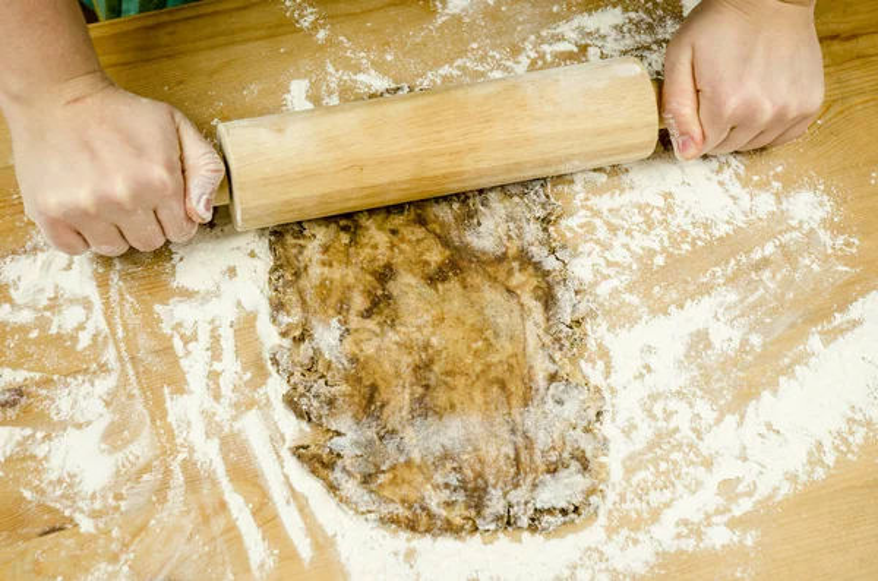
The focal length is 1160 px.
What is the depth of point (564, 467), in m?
0.65
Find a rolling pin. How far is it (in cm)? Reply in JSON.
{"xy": [435, 142], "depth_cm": 65.0}
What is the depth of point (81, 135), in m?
0.62
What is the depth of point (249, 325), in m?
0.67
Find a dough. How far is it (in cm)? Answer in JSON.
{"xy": [439, 363], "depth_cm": 65.5}
